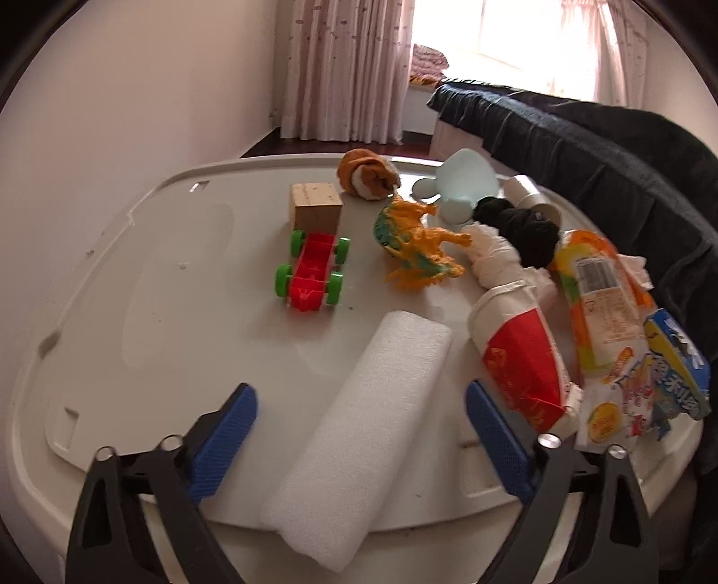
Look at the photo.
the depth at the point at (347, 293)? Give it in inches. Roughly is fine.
Roughly 7 inches.
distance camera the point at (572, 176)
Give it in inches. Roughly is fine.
Roughly 13 inches.
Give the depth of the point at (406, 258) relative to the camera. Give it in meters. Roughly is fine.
Roughly 0.16 meters.
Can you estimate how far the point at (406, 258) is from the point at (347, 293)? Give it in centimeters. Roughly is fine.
Roughly 4 centimeters.
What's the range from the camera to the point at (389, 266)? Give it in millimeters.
Roughly 189 millimeters.
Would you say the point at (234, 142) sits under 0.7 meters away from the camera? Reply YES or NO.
NO.
